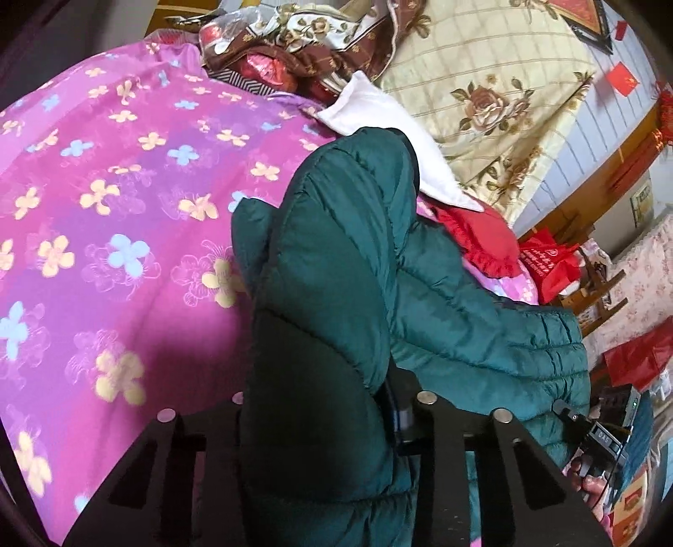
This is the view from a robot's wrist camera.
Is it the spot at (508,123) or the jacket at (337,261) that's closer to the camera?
The jacket at (337,261).
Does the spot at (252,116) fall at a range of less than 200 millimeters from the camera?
No.
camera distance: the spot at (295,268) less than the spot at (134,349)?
Yes.
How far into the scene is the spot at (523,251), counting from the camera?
~1111 millimeters.
